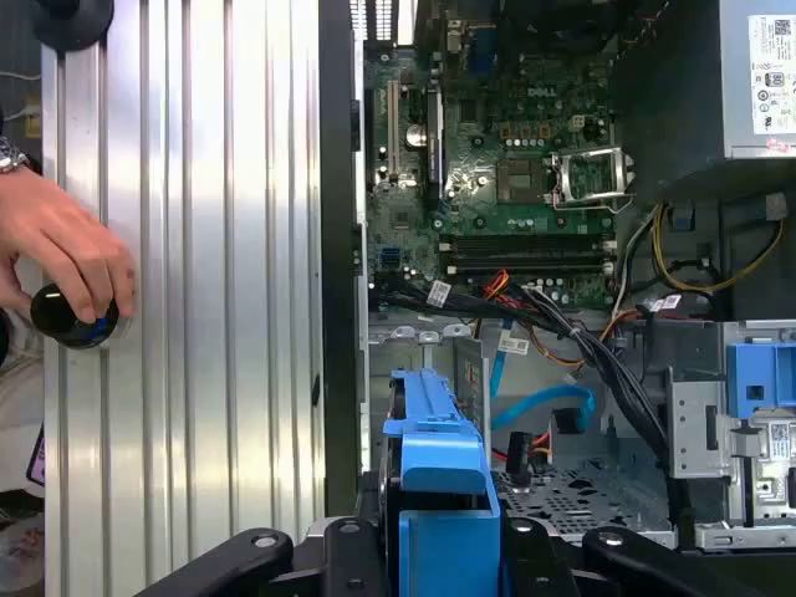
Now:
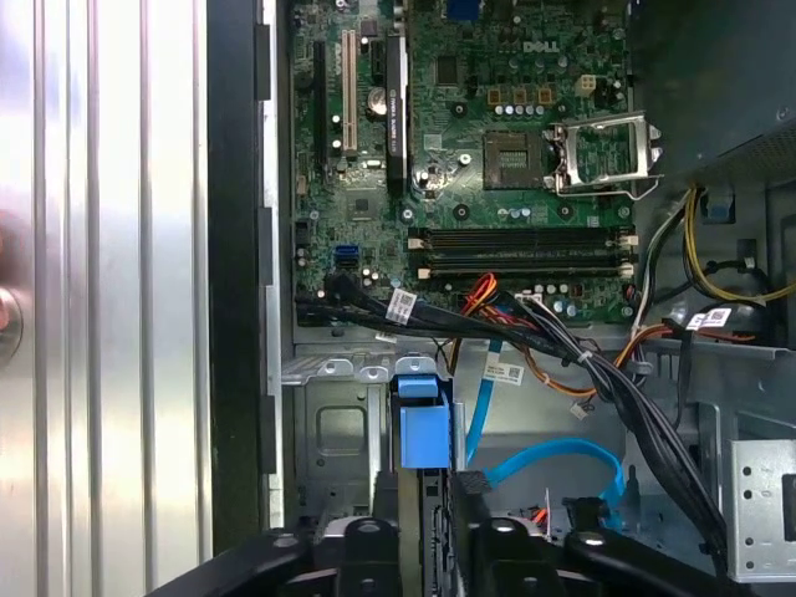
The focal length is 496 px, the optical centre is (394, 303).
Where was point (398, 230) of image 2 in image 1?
[430, 236]
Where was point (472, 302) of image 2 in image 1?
[489, 292]
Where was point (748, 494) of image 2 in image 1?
[682, 418]
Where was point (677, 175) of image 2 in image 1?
[646, 195]
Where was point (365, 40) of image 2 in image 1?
[404, 88]
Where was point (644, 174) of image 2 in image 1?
[621, 193]
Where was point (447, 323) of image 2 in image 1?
[472, 307]
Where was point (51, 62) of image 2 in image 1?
[154, 103]
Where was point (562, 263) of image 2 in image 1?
[558, 262]
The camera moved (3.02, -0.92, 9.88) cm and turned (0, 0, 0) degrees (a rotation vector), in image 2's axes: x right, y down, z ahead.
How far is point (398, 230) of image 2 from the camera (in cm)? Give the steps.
In image 1: (430, 236)
Lens distortion: small
Corrected for the turn = (430, 236) rotated by (0, 0, 0) degrees = (430, 236)
Parallax in x = 430 - 398 = 32 px
Pixels from centre = 430 - 394 = 36 px
Depth = (focal length * move right - pixels from centre * move ahead) / parallax = (496 * 3.02 - 36 * 9.88) / 32 = (1497.92 - 355.68) / 32 = 1142.24 / 32 = 35.7 cm
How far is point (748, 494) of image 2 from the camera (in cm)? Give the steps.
In image 1: (682, 418)
Lens distortion: small
Corrected for the turn = (682, 418) rotated by (0, 0, 0) degrees = (682, 418)
Parallax in y = 418 - 494 = -76 px
Pixels from centre = 418 - 303 = 115 px
Depth = (focal length * move down - pixels from centre * move ahead) / parallax = (496 * (-0.92) - 115 * 9.88) / (-76) = (-456.32 - 1136.2) / (-76) = -1592.52 / (-76) = 21.0 cm
